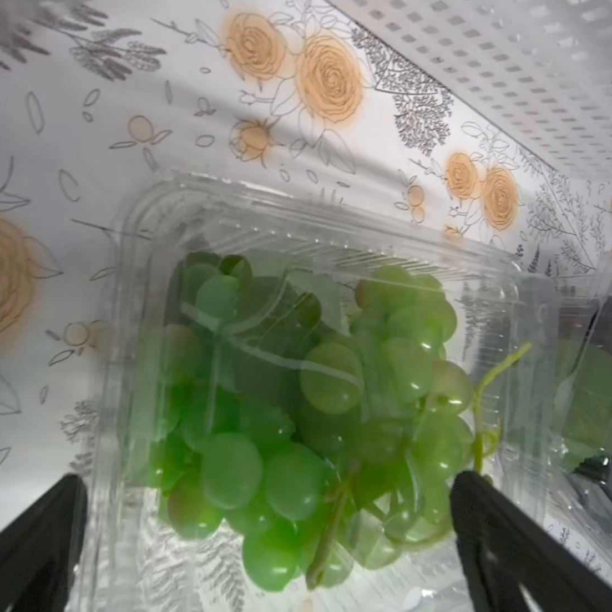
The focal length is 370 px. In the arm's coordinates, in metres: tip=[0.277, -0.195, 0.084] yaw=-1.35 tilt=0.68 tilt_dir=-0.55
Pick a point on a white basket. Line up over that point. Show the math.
White basket: pixel (549, 33)
Spot straight below the gripper: (184, 408)
Gap right in the image ≈ 0.118 m
Gap up in the image ≈ 0.137 m
Image right, in the arm's axes = (cos(yaw), sin(yaw)) = (cos(-1.35), sin(-1.35)) = (0.219, -0.976)
Image up, in the arm's axes = (-sin(yaw), cos(yaw)) = (0.976, 0.219)
Move = gap right * image right + gap up * image up = 0.118 * (0.219, -0.976) + 0.137 * (0.976, 0.219) = (0.160, -0.085) m
Target = tip + move = (0.277, -0.195) + (0.160, -0.085) = (0.437, -0.280) m
Length of the move = sqrt(0.160^2 + (-0.085)^2) = 0.181 m
Lined up before the move (within 0.02 m)? 0.181 >= 0.02, so no
